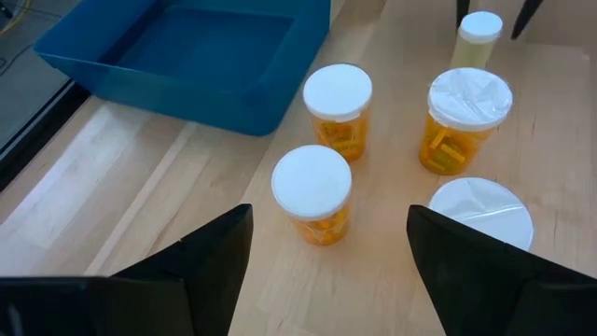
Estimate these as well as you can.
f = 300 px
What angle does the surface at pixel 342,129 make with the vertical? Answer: 10°
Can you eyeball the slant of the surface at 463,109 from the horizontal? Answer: 4°
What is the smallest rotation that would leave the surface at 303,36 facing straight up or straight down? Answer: 83°
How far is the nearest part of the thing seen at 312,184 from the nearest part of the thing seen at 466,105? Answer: 6.1 cm
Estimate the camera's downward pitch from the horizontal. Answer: 57°
